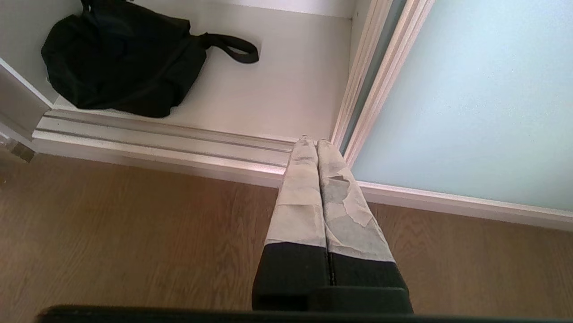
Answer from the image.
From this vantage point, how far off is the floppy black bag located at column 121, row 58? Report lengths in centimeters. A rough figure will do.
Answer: 76 cm
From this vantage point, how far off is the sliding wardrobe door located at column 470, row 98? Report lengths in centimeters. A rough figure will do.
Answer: 40 cm
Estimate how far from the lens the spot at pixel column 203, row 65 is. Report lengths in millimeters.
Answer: 837 mm
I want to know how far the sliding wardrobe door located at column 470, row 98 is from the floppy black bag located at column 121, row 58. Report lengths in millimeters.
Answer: 808 mm
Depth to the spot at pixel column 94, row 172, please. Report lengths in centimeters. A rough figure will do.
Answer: 77 cm
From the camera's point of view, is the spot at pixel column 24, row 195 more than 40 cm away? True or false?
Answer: true
